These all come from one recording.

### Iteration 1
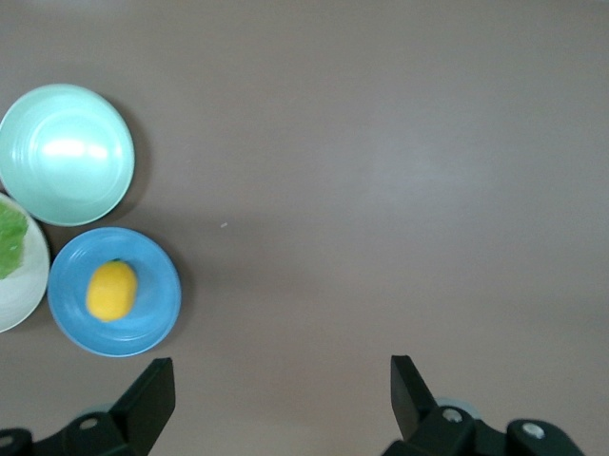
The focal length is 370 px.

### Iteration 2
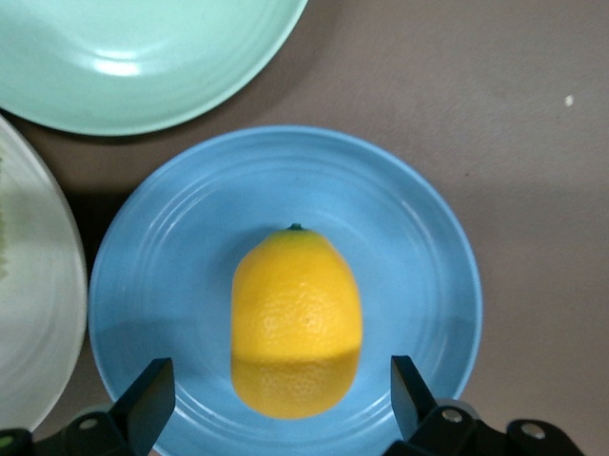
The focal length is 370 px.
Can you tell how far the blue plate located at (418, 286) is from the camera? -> About 0.198 m.
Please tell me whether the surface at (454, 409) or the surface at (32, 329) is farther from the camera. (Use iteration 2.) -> The surface at (32, 329).
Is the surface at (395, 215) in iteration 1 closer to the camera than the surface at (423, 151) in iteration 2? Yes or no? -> No.
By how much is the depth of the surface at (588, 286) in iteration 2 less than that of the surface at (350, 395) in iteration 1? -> 0.374 m.
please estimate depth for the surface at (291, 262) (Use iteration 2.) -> About 0.159 m.
